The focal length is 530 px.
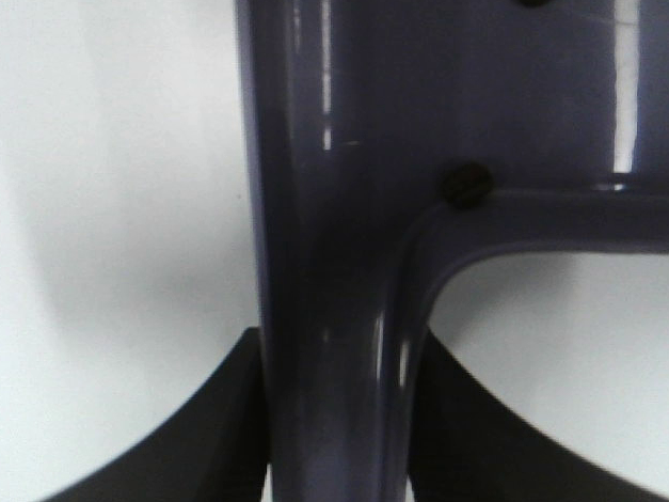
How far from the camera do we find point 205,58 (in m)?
0.104

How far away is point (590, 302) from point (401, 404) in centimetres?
5.1

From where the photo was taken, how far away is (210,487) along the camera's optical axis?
0.211ft

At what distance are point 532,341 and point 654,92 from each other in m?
0.061

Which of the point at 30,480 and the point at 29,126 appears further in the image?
the point at 30,480

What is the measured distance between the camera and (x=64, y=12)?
0.331 feet

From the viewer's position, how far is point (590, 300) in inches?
4.92

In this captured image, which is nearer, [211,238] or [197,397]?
[197,397]

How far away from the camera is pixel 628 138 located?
106 mm

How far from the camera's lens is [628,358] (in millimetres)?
130

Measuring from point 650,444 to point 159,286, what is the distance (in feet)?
0.436

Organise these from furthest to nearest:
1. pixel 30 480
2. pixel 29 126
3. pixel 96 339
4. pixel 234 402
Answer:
pixel 30 480 > pixel 96 339 > pixel 29 126 > pixel 234 402

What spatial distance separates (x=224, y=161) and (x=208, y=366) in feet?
0.183

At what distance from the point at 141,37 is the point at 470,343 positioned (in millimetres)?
100

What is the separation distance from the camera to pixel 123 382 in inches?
5.55

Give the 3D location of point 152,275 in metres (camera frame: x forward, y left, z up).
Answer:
(0.126, 0.043, -0.006)

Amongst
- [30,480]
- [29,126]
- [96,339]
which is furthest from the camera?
[30,480]

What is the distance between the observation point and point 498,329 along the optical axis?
12.9 centimetres

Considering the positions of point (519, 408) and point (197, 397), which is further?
point (519, 408)

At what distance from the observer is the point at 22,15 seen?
0.334 feet

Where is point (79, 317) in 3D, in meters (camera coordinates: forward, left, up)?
(0.133, 0.063, -0.016)

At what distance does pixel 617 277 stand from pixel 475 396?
0.057m

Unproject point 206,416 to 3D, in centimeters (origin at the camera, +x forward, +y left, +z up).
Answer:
(8.3, 2.0, -2.5)
